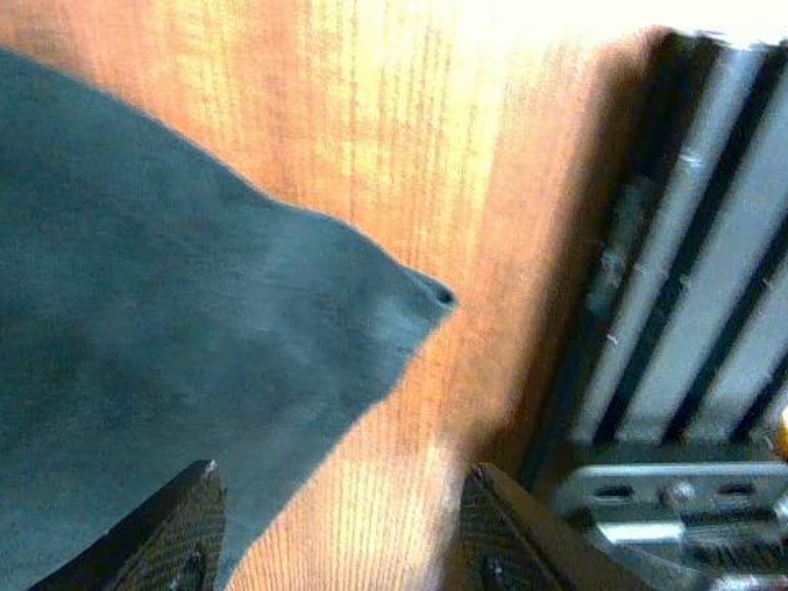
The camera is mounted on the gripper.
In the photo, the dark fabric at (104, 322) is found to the left of the gripper.
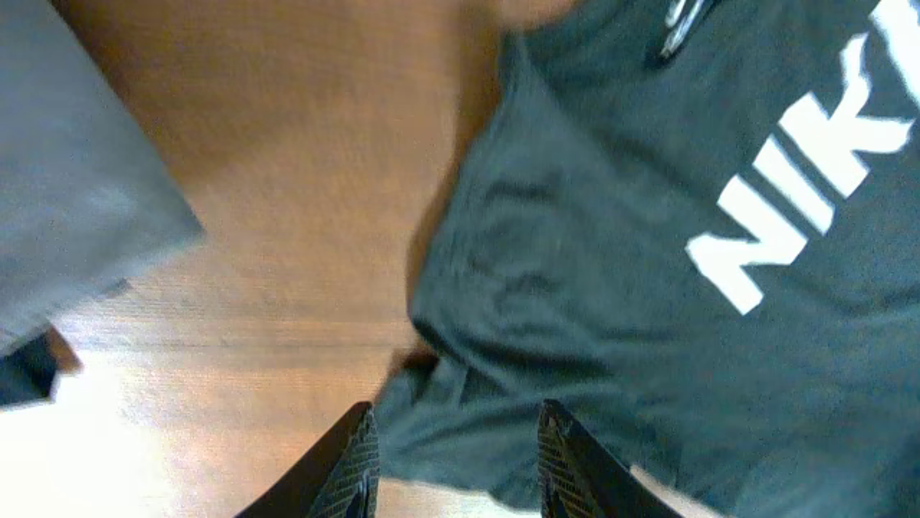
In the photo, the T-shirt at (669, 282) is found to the right of the gripper.
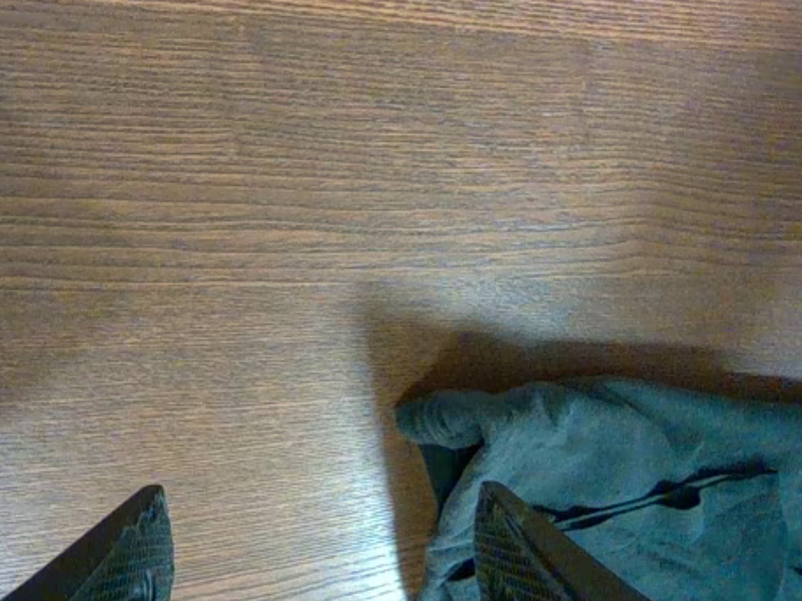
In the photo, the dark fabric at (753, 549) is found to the right of the gripper.
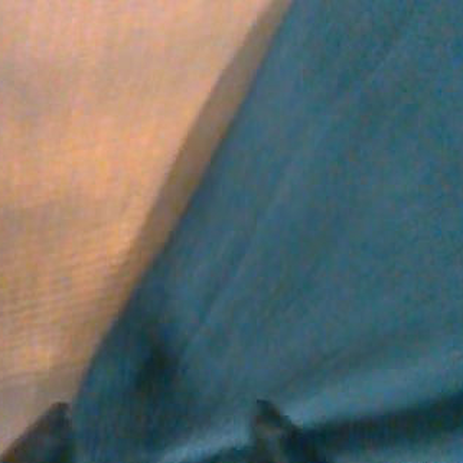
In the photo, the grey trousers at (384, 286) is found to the right of the gripper.
